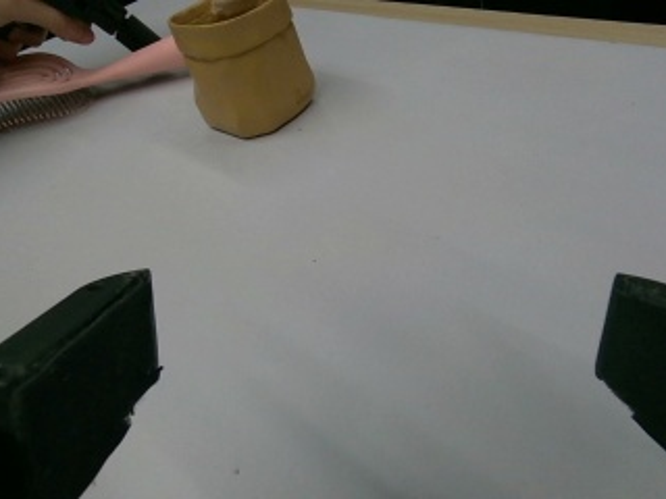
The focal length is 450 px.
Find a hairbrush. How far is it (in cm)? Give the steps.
Location: (26, 90)
Endpoints: (50, 54), (67, 115)
Size in the image = sqrt((67 - 50)**2 + (115 - 54)**2) = 63 px
Actual size ~ 5.6 cm
Distance = focal length * actual size / size in the image = 450 * 5.6 / 63 = 40.0 cm
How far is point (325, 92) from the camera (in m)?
0.35
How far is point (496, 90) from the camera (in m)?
0.31
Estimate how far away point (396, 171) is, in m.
0.26
